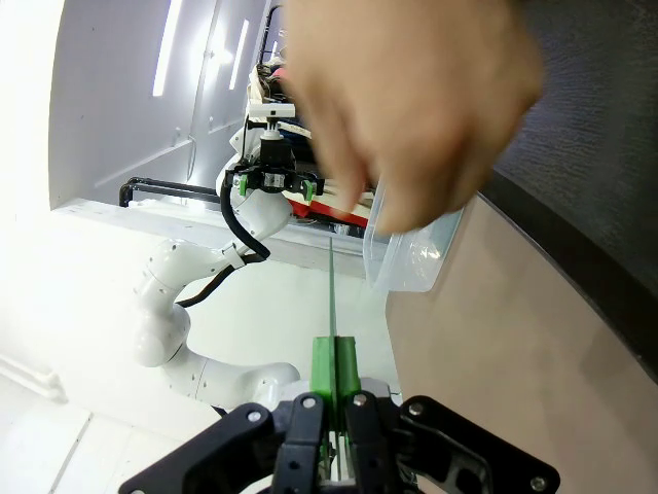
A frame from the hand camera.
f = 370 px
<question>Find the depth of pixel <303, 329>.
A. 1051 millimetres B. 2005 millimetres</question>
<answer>B</answer>
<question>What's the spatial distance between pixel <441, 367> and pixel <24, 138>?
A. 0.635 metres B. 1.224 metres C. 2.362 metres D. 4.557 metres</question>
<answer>C</answer>
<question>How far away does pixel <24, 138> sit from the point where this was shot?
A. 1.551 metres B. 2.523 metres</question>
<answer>A</answer>
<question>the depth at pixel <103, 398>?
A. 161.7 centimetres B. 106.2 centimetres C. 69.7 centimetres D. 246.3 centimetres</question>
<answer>D</answer>
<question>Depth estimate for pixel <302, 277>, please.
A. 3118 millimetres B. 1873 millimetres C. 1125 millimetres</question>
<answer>B</answer>
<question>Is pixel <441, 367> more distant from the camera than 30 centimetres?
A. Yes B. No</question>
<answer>A</answer>
